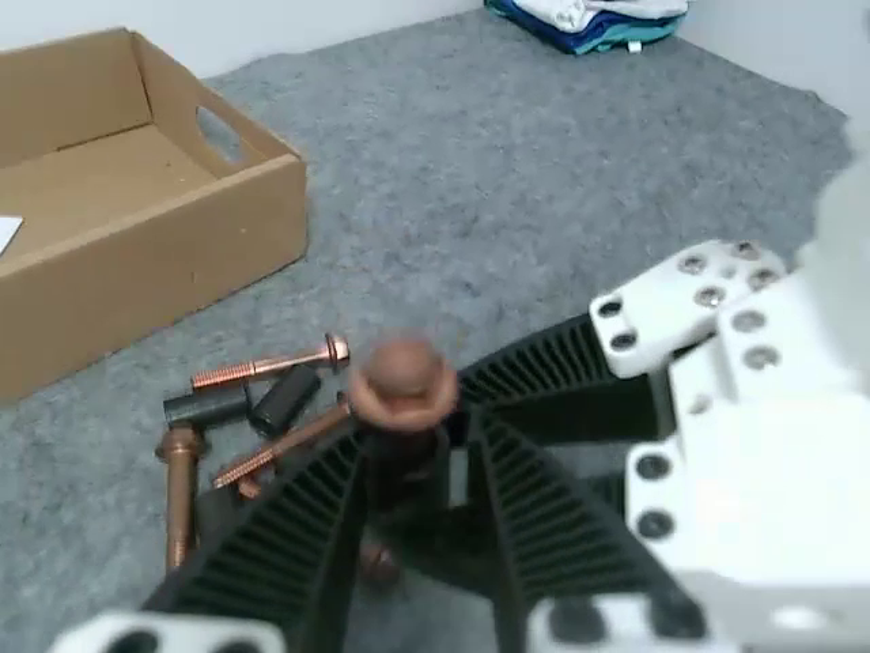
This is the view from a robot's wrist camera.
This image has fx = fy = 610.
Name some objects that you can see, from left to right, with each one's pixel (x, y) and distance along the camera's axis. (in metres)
cardboard box: [144, 199]; 0.380 m
black plastic cylinder: [215, 406]; 0.270 m
black plastic cylinder: [215, 509]; 0.238 m
black plastic cylinder: [291, 393]; 0.277 m
folded cloth: [605, 30]; 0.604 m

